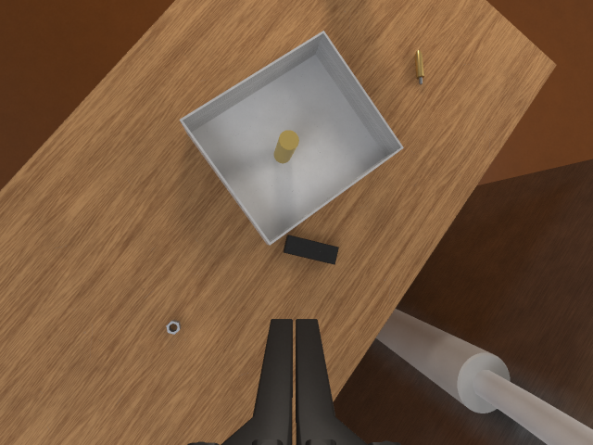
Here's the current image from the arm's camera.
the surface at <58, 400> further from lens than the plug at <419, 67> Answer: No
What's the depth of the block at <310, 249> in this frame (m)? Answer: ~0.454 meters
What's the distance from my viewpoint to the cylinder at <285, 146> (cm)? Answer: ~39.6 centimeters
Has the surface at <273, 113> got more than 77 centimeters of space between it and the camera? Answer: No
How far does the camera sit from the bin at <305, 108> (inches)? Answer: ~18.8 inches
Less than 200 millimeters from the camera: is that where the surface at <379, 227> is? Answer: No
